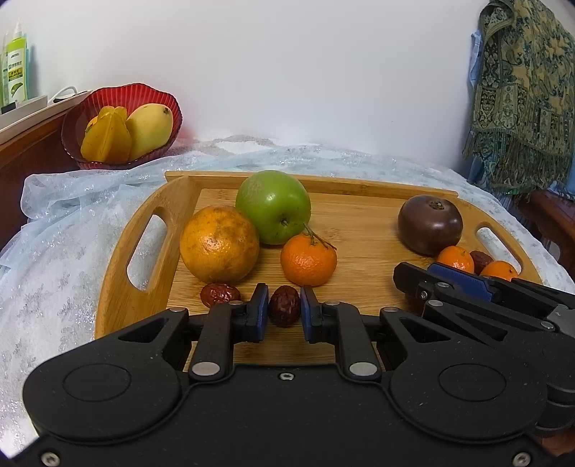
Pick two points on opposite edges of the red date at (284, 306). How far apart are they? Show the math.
True size ≈ 2.5 cm
Endpoints: (284, 285), (284, 327)
Size in pixels = 327 − 285 = 42 px
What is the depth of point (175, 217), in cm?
22.4
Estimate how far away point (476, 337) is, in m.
0.07
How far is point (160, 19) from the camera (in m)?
0.38
